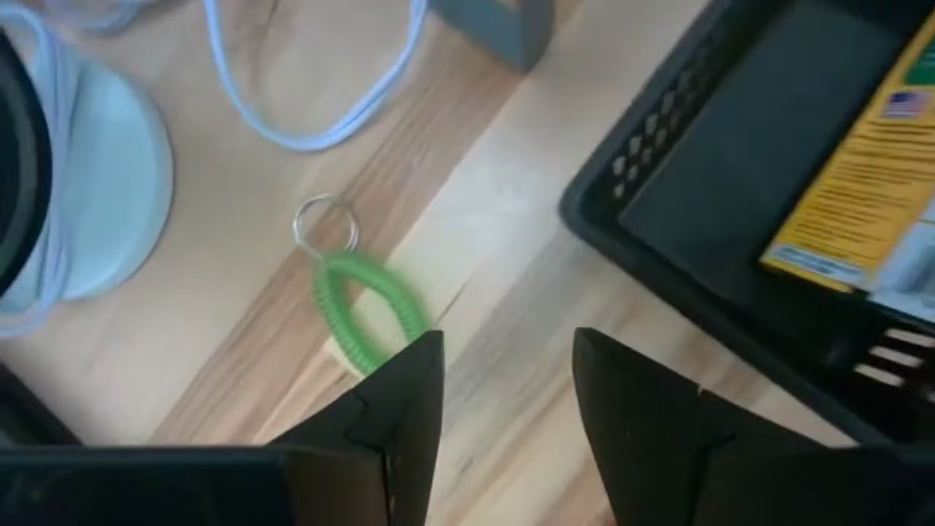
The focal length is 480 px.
Query: Estimate the vertical offset, in the gripper frame, from the end-effector axis to the yellow pack near 877,162. Give it in inches.
Result: 1.5 inches up
Query: Which way, and how far, should the hand shift sideways to be centered on the black basket near 731,219 (inches)?
Result: 3.0 inches to the right
Query: The yellow pack near 877,162 sideways from the fingers: how far (inches)?
Result: 4.2 inches to the right
Query: How far away along the pointing direction is the black basket near 731,219 from the gripper fingertips (inches)?
Result: around 2.2 inches
Query: Looking at this photo, what's the depth of the yellow pack near 877,162 (inches)?
Result: around 5.3 inches
